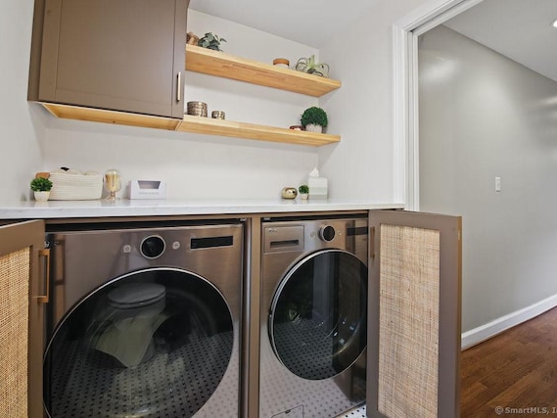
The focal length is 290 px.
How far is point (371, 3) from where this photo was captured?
170 centimetres

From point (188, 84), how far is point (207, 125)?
385mm

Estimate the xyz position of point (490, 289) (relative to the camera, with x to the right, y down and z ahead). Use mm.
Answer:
(1603, 605, 2134)

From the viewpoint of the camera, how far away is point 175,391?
41.5 inches

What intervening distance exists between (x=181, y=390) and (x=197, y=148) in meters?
1.30

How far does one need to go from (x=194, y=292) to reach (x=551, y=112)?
3486mm

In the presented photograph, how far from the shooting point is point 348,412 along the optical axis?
1.40m

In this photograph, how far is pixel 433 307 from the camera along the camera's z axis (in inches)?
43.0

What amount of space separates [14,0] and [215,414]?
169 centimetres

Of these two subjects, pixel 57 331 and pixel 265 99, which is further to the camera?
pixel 265 99

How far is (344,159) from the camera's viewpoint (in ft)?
6.45

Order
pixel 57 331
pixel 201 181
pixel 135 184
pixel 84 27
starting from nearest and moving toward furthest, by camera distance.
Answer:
pixel 57 331 < pixel 84 27 < pixel 135 184 < pixel 201 181

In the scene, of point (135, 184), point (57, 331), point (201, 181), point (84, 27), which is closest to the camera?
point (57, 331)

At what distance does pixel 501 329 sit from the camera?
2188mm

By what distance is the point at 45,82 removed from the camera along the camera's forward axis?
1.20 meters

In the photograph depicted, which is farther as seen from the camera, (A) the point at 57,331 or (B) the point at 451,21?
(B) the point at 451,21

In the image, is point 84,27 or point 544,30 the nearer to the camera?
point 84,27

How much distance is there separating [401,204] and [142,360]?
1355 mm

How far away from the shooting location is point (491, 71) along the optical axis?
7.12 ft

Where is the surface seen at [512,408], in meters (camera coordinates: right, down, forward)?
(1.18, 1.01, 1.43)

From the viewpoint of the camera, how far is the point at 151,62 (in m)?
1.38

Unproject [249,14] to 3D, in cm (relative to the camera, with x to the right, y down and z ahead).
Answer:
(-18, -123, 183)

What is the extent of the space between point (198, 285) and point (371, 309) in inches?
32.2
